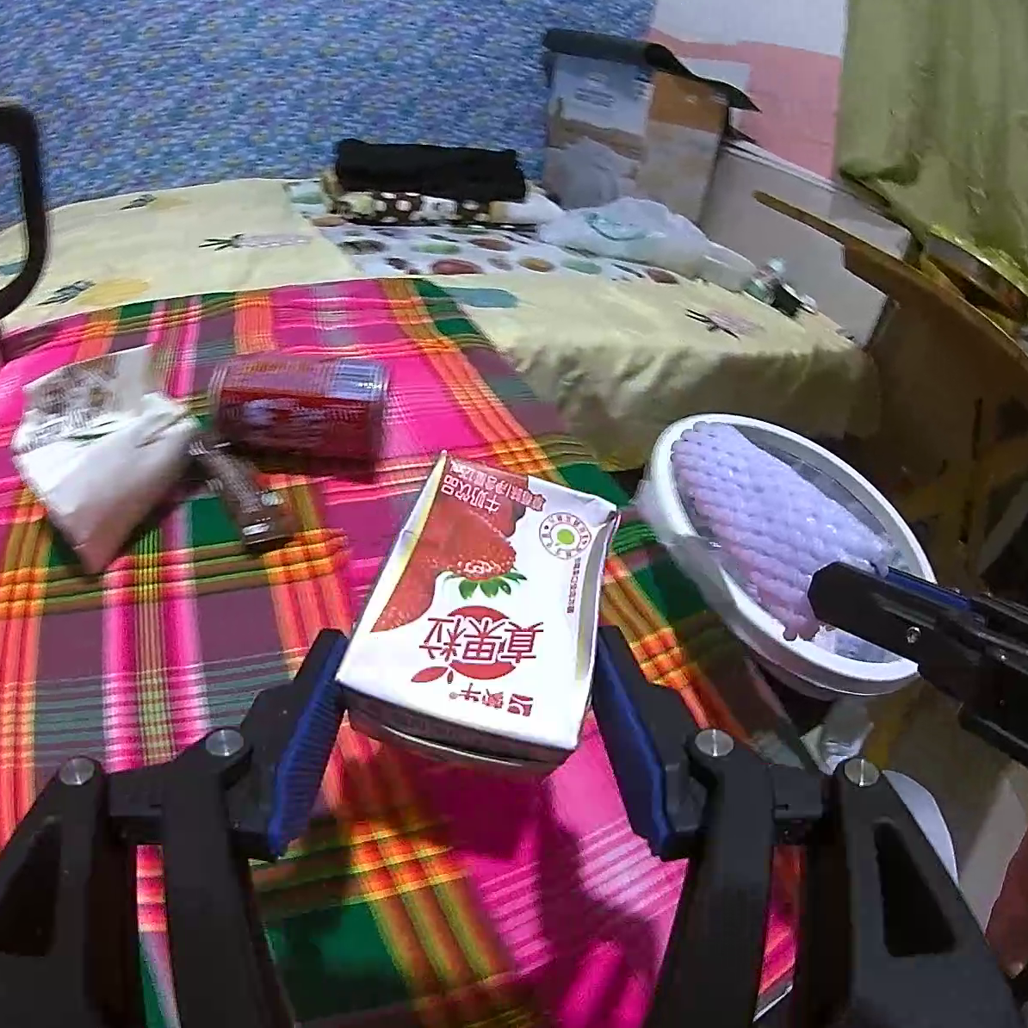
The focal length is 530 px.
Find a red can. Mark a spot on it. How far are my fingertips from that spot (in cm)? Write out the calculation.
Where the fingertips would meet: at (465, 642), depth ~ 13.1 cm
Red can: at (303, 409), depth ~ 23.6 cm
Forward = object depth - fingertip depth = 23.6 - 13.1 = 10.5 cm
Right of the fingertips ~ -7.5 cm
Down from the fingertips ~ -7.9 cm
Total distance = sqrt(forward**2 + right**2 + down**2) = sqrt(10.5**2 + (-7.5)**2 + (-7.9)**2) = 15.1 cm
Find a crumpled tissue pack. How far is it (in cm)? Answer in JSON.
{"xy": [105, 461], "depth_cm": 18.6}
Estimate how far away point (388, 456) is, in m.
0.28
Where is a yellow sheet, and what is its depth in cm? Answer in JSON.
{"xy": [647, 323], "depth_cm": 74.2}
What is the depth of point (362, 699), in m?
0.10
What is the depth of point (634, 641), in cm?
21.5
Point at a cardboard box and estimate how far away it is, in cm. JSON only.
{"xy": [647, 125], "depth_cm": 94.8}
